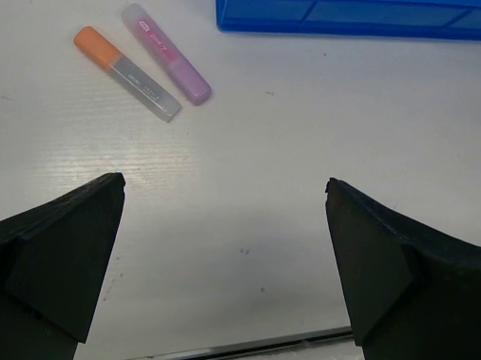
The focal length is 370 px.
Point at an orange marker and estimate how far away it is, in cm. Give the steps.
Pixel: (88, 40)
Edge pixels: (78, 32), (174, 114)
Span in the image = √((174 - 78)² + (114 - 32)²) = 126 px
Real span ≈ 11.7 cm
Distance = focal length · real span / span in the image = 370 · 11.7 / 126 = 34.4 cm
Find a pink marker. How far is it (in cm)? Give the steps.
Pixel: (144, 28)
Edge pixels: (126, 7), (206, 100)
Span in the image = √((206 - 126)² + (100 - 7)²) = 123 px
Real span ≈ 12.2 cm
Distance = focal length · real span / span in the image = 370 · 12.2 / 123 = 36.7 cm
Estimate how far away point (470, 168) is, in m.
0.41
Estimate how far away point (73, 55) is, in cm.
36.1
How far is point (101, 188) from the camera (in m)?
0.13
